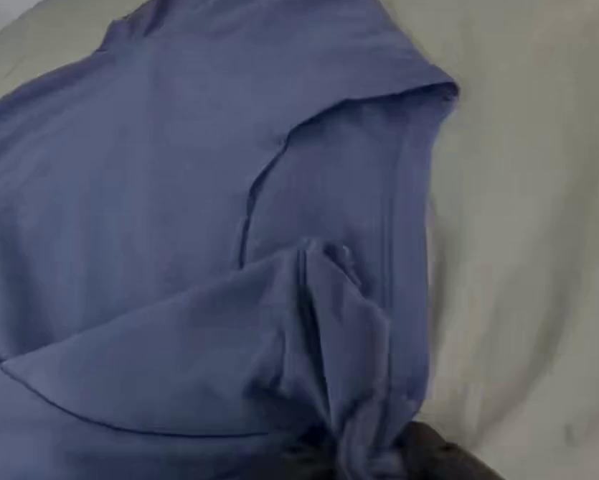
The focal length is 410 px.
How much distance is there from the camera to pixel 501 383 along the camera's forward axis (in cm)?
10.6

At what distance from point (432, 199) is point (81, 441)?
0.171 metres

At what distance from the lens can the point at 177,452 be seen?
0.432 feet

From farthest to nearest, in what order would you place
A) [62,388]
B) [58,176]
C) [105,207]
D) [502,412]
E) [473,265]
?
1. [58,176]
2. [105,207]
3. [62,388]
4. [473,265]
5. [502,412]

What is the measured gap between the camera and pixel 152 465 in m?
0.131

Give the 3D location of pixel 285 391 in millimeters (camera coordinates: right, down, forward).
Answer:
(-6, 49, 127)

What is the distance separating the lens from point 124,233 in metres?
0.194

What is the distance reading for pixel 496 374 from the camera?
4.24 inches

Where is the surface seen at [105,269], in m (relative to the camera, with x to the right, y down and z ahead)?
(-0.095, 0.013, 0.186)

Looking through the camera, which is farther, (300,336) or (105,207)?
(105,207)

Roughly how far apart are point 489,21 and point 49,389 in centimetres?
30.2

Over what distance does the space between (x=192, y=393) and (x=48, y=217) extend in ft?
0.541

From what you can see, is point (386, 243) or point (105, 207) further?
point (105, 207)

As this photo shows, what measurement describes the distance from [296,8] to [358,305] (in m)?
0.225

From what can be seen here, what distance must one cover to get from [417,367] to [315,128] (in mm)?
120

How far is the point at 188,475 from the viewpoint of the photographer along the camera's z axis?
0.420ft

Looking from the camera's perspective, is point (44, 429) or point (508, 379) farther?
point (44, 429)

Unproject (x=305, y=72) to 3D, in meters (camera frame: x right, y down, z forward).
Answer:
(0.001, -0.092, 0.214)

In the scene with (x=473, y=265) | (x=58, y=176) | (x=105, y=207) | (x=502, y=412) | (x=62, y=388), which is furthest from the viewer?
(x=58, y=176)

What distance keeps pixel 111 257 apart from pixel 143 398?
0.254ft

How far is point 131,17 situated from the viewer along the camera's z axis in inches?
14.03

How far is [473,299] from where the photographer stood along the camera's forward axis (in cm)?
12.3

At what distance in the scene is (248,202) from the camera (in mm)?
177
